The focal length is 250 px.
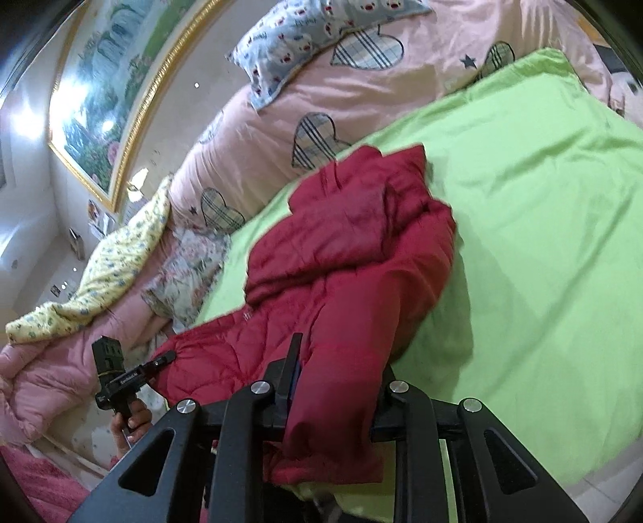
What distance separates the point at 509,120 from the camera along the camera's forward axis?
28.4 centimetres

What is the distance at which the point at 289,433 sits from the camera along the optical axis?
0.064 meters

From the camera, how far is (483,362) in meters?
0.168

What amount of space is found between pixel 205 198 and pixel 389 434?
0.913m

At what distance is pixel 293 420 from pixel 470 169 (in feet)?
1.313

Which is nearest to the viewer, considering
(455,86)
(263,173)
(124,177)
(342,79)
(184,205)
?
(455,86)

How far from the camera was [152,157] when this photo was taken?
920 millimetres

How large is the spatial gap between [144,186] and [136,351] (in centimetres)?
96.4

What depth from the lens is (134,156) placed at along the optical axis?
0.911 meters

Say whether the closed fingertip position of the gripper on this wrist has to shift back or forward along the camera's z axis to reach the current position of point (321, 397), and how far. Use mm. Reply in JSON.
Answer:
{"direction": "back", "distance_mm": 58}

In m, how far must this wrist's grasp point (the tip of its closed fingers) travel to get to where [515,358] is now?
0.160

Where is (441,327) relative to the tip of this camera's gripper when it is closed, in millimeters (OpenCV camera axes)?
(116, 18, 92)

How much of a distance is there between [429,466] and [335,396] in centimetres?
3.8

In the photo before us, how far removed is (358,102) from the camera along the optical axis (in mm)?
511

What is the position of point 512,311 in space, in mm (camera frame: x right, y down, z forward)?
(168, 35, 170)

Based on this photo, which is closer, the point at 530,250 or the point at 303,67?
the point at 530,250

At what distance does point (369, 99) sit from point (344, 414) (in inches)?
25.77

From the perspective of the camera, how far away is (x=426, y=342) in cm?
22.4

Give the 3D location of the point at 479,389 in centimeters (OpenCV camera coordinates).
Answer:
(12.9, 9.7, 15.6)

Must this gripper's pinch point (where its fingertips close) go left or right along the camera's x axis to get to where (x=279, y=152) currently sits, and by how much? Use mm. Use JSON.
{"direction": "left", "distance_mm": 131}

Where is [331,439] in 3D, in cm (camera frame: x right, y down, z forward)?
(0.2, 5.4, 6.7)

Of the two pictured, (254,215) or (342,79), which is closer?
(342,79)

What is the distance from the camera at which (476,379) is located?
164 mm

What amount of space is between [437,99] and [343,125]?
0.843ft

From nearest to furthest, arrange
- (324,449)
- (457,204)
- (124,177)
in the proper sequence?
(324,449), (457,204), (124,177)

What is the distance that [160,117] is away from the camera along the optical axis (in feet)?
2.470
